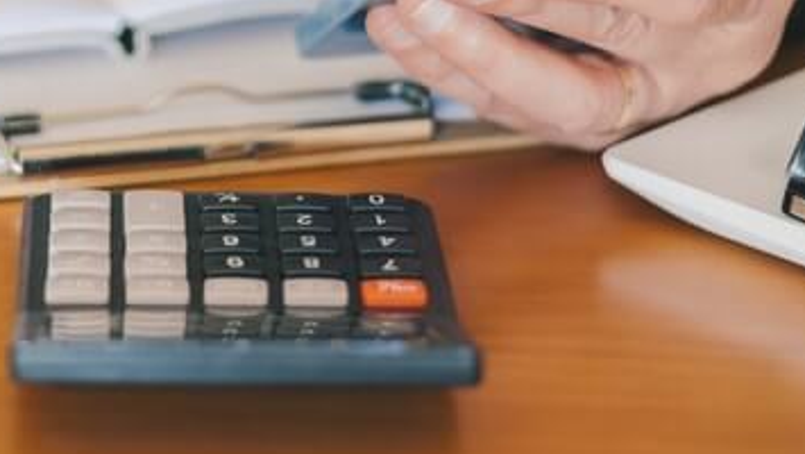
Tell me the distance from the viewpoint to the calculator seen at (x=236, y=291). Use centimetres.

Approx. 90.0cm.

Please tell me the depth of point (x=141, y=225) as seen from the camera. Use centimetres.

Approx. 93.1cm.

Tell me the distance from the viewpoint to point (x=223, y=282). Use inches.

Approx. 35.6in.

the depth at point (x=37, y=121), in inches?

Approx. 40.1in.

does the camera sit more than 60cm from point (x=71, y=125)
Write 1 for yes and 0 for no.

1

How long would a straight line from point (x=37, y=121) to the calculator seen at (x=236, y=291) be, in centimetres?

Approx. 13.3cm.

